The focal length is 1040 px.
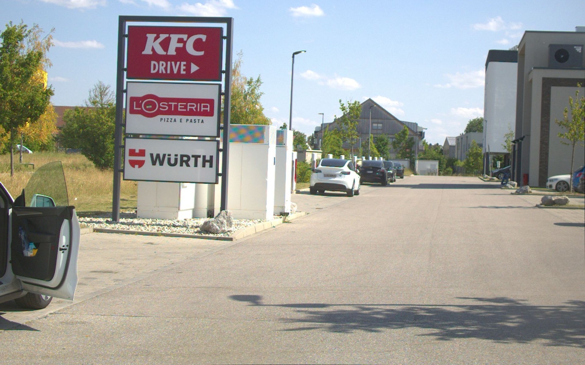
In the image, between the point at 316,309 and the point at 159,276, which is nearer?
the point at 316,309

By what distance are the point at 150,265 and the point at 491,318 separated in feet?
20.4

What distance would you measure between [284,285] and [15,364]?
548cm

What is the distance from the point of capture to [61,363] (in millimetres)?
7837

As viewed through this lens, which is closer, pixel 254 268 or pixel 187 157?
pixel 254 268

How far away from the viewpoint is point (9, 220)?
32.9ft

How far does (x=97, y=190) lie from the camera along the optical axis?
107ft

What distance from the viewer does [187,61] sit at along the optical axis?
21558mm

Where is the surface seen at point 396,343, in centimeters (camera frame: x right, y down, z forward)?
(91, 141, 895)

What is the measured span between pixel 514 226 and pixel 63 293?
16.1 metres

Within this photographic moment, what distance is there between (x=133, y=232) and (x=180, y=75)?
3501 mm

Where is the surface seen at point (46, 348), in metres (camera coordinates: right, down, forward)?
(-1.98, 1.37, 8.46)

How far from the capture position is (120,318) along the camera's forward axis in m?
10.2

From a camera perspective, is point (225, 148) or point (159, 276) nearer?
point (159, 276)

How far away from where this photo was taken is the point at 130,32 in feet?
71.2

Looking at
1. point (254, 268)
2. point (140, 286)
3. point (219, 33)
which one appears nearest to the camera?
point (140, 286)

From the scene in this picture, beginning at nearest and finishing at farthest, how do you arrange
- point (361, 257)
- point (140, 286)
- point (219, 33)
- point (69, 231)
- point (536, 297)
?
point (69, 231)
point (536, 297)
point (140, 286)
point (361, 257)
point (219, 33)

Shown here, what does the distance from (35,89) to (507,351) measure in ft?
103

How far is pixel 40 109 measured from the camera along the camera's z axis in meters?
37.2

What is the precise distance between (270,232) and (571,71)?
41.7 meters

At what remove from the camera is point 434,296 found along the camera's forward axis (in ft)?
39.0

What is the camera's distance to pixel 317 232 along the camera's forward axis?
874 inches

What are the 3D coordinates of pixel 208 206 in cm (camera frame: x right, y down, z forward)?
(-195, 64, 2468)
